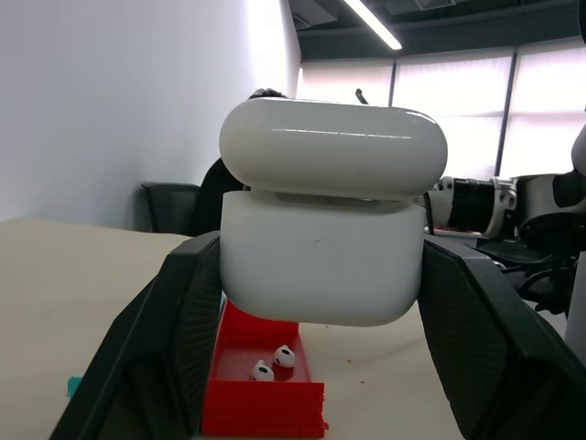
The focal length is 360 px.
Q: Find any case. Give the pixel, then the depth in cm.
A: [325, 247], 8.4 centimetres
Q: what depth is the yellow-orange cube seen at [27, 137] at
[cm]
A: Not in frame
